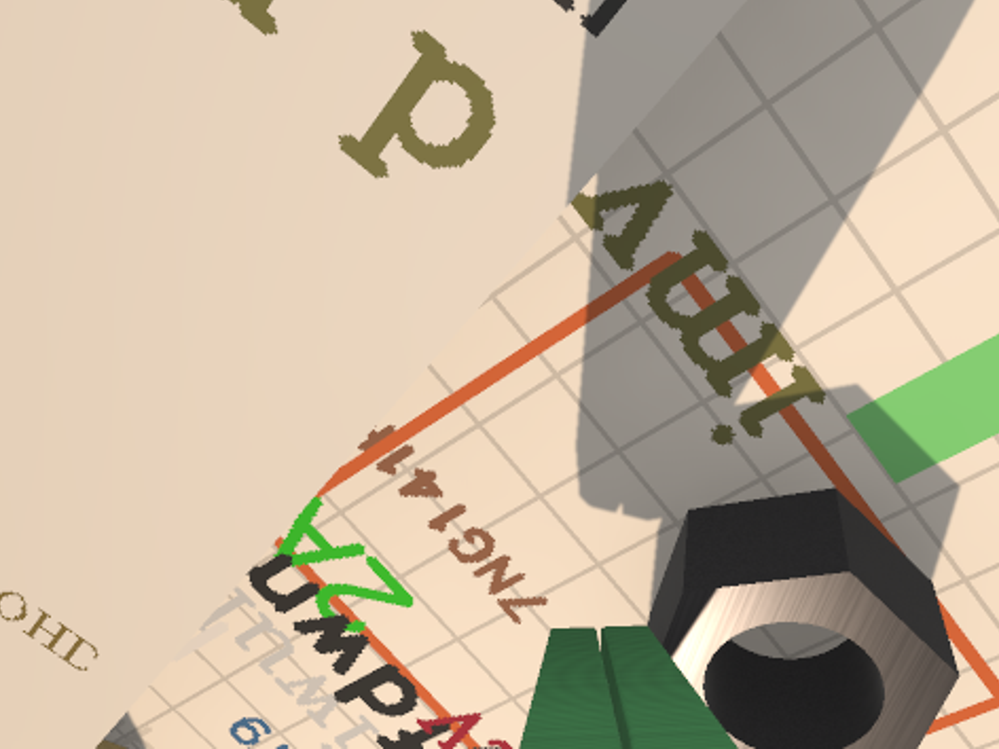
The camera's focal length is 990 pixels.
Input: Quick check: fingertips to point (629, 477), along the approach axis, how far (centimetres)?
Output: That'd be 1.1 cm.
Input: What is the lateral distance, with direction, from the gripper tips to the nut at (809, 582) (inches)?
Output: 0.9 in to the right, approximately.
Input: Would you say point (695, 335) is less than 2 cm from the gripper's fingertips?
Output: No
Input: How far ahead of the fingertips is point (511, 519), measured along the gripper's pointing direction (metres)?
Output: About 0.016 m.
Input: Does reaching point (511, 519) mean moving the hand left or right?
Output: It's left for point (511, 519).
